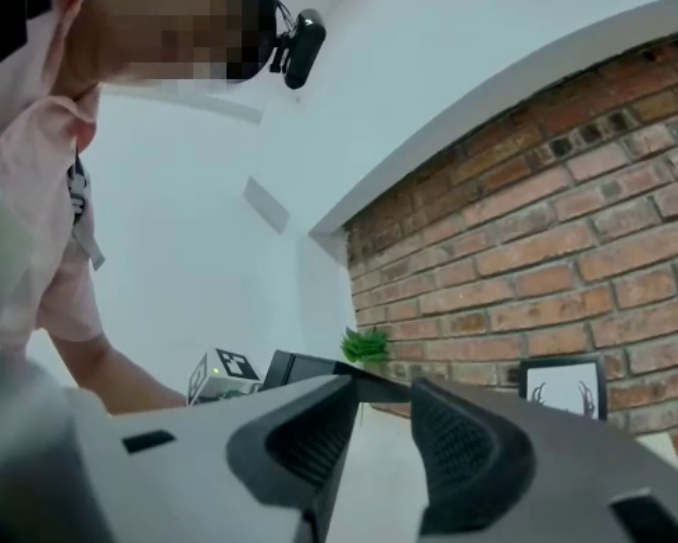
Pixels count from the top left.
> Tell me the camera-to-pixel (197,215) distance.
72.5 cm
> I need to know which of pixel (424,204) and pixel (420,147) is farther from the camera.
pixel (424,204)
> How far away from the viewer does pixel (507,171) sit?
32.0 cm
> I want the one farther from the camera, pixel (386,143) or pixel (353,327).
pixel (353,327)
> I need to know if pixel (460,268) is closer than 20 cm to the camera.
no
